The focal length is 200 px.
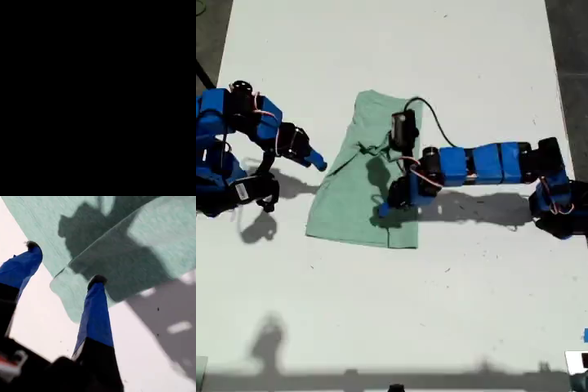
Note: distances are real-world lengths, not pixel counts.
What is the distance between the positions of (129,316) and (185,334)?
45mm

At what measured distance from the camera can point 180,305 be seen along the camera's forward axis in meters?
0.150

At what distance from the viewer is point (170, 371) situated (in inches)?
7.39

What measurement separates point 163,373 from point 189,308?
0.257ft

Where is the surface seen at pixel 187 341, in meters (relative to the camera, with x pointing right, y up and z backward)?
(0.070, -0.038, -0.163)

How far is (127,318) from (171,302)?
42 mm

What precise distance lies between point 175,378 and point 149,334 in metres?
0.052

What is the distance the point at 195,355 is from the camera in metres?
0.166

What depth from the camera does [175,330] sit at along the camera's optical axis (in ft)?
0.534

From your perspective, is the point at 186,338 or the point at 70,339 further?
the point at 70,339

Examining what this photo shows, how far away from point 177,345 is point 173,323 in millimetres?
22

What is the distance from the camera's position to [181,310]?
0.152 metres

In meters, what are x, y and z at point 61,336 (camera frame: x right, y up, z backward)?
(-0.047, -0.054, -0.251)

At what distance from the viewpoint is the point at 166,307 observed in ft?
0.514

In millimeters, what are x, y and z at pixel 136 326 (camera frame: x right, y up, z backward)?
(34, -29, -180)

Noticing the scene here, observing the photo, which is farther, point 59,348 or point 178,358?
point 59,348

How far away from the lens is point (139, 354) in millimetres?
195

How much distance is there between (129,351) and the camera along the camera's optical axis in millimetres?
200

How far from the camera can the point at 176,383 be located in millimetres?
192
